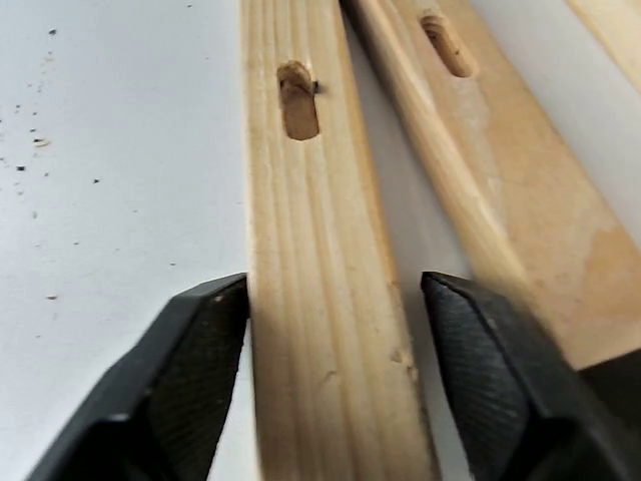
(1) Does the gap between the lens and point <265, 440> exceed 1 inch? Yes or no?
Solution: yes
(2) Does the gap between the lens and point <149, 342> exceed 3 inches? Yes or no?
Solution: no
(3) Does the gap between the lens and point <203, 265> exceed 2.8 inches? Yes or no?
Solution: yes
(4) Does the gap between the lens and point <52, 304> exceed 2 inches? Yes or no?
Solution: yes
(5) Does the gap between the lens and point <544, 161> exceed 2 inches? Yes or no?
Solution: yes
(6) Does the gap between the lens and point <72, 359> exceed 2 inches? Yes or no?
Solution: yes
